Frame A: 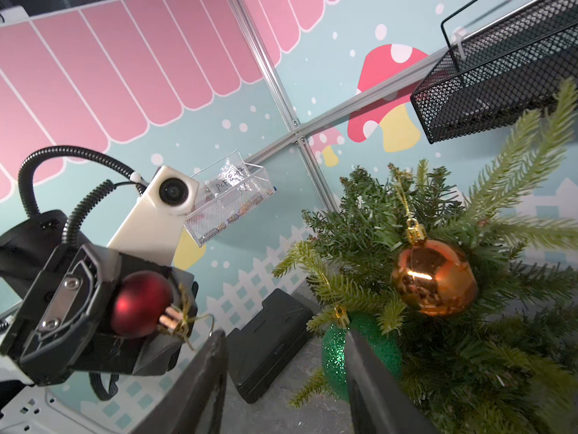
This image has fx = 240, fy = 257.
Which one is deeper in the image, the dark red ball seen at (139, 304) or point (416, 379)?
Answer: point (416, 379)
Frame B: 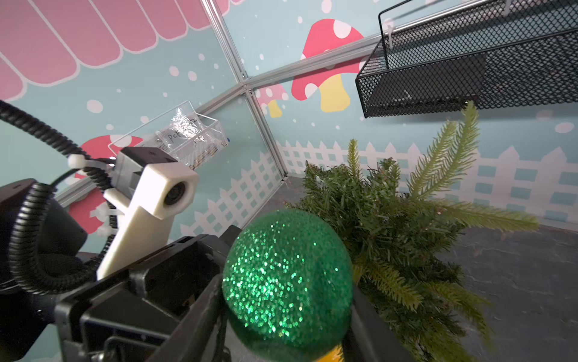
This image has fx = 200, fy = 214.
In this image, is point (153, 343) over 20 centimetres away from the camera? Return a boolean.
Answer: false
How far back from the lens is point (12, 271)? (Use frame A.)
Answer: about 20.2 centimetres
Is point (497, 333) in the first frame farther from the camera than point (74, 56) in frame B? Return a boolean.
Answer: false
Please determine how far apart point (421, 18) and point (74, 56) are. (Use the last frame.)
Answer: about 78.3 centimetres
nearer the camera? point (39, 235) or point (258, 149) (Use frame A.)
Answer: point (39, 235)
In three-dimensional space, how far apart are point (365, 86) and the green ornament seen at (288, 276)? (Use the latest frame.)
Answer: about 37.3 centimetres
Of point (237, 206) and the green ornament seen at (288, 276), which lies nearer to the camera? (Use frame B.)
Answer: the green ornament seen at (288, 276)
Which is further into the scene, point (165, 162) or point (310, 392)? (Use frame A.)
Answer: point (165, 162)
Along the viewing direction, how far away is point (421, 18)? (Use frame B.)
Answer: about 38.6 centimetres
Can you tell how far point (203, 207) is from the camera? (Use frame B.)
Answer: about 77.3 centimetres
